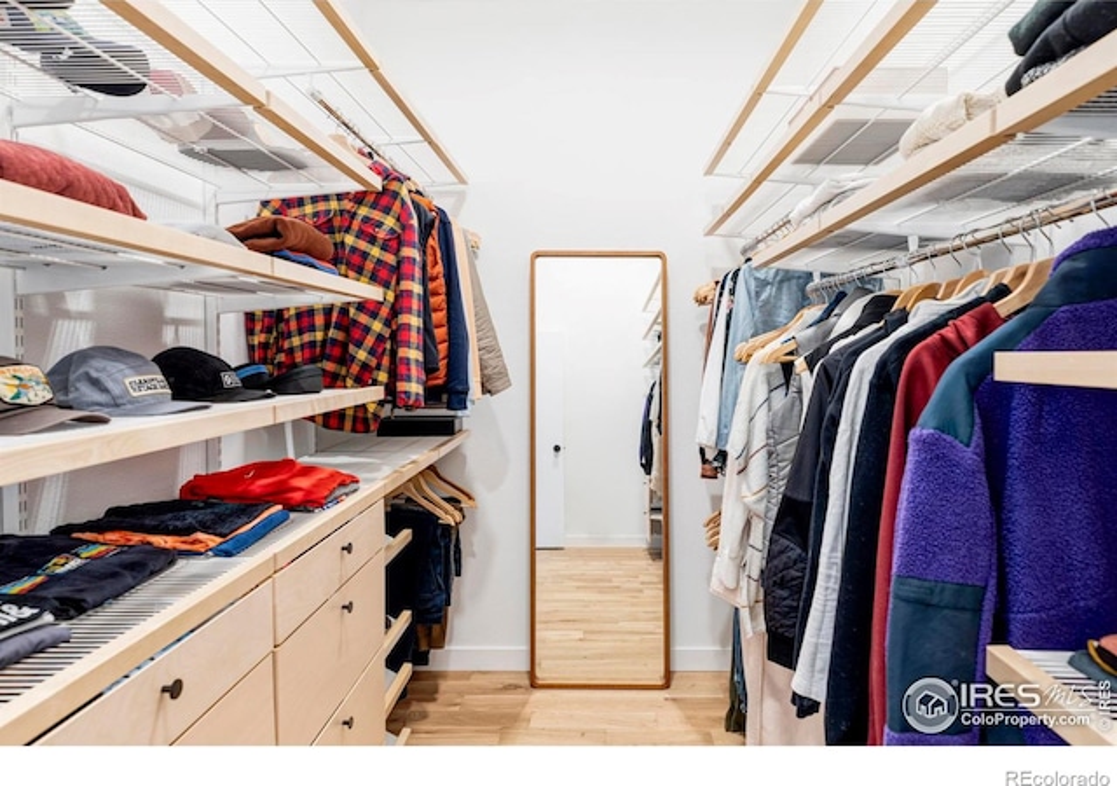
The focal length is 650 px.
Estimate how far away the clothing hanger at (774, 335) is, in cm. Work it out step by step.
Endpoints: (735, 360), (819, 305)
Real size ≈ 27.9 cm
Size in the image = √((819 − 735)² + (360 − 305)²) = 100 px
Distance = focal length × real size ÷ size in the image = 650 × 27.9 ÷ 100 = 181.3 cm
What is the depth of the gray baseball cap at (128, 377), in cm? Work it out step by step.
Endpoints: (46, 372), (209, 406)
Real size ≈ 25.3 cm
Size in the image = √((209 − 46)² + (406 − 372)²) = 167 px
Distance = focal length × real size ÷ size in the image = 650 × 25.3 ÷ 167 = 98.5 cm
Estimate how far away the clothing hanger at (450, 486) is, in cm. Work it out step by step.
Endpoints: (422, 471), (474, 508)
Real size ≈ 24.8 cm
Size in the image = √((474 − 422)² + (508 − 471)²) = 64 px
Distance = focal length × real size ÷ size in the image = 650 × 24.8 ÷ 64 = 251.9 cm
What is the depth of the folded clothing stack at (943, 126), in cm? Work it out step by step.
Endpoints: (898, 154), (1001, 92)
Real size ≈ 18.2 cm
Size in the image = √((1001 − 898)² + (154 − 92)²) = 120 px
Distance = focal length × real size ÷ size in the image = 650 × 18.2 ÷ 120 = 98.6 cm
